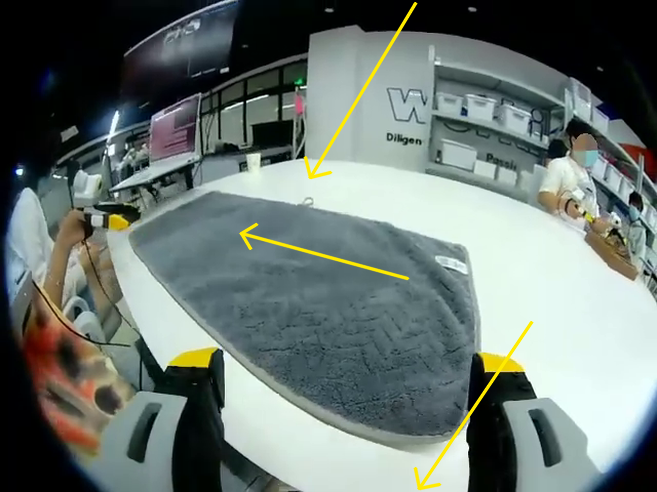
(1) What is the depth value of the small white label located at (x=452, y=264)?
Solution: 0.294 m
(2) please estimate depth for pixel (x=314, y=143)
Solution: 2.652 m
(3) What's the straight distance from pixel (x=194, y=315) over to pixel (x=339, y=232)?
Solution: 0.257 m
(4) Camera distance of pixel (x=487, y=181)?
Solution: 1.725 m
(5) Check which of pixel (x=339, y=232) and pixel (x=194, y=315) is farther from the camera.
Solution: pixel (x=339, y=232)
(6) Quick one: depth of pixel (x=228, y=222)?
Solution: 0.396 m
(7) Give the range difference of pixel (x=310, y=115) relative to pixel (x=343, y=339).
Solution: 2.280 m
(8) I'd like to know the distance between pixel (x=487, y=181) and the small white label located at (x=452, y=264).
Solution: 2.096 m
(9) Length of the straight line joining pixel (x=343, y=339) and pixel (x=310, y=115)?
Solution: 3.042 m
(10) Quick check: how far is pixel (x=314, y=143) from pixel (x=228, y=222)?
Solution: 2.683 m
